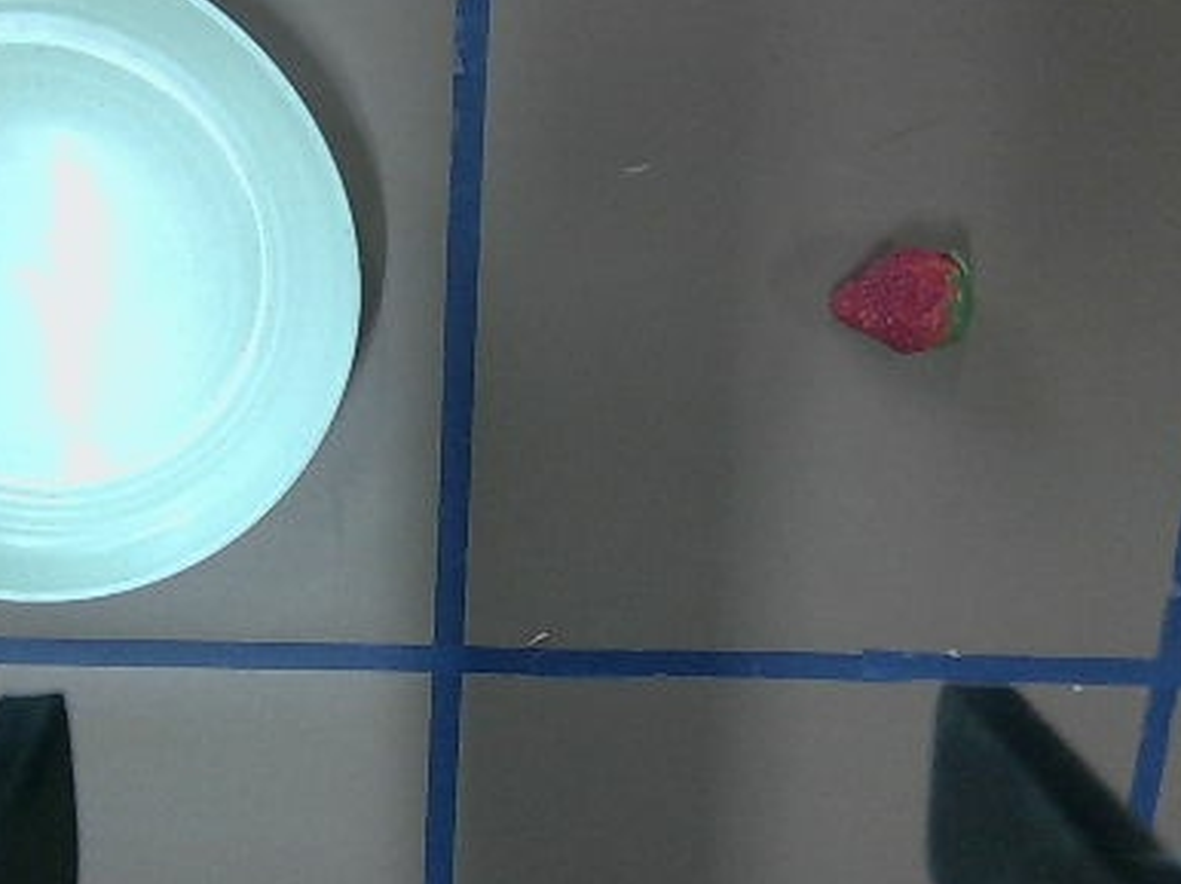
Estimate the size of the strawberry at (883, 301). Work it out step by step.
Actual span ≈ 3.9 cm
Opposite edges: (830, 301), (971, 301)
Span in the image = 971 − 830 = 141 px
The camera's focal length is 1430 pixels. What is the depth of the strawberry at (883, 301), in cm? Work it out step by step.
Distance = focal length × actual span / span in the image = 1430 × 3.9 / 141 = 39.6 cm
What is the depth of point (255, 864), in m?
0.492
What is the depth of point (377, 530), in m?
0.459
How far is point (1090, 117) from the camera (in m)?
0.423
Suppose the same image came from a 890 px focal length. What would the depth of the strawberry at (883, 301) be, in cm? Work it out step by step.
Distance = focal length × actual span / span in the image = 890 × 3.9 / 141 = 24.6 cm
